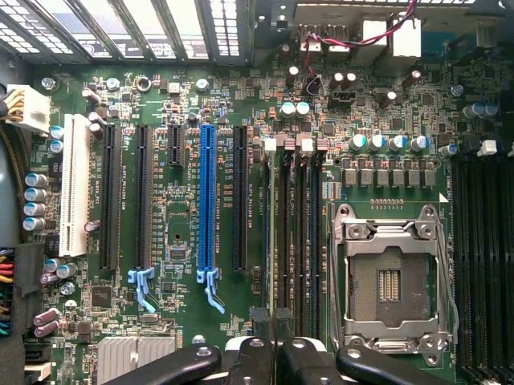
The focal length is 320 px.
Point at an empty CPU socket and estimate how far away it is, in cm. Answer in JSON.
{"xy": [390, 281], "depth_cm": 20.2}
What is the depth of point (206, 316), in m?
0.199
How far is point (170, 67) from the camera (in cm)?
20.8
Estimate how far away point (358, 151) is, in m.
0.208
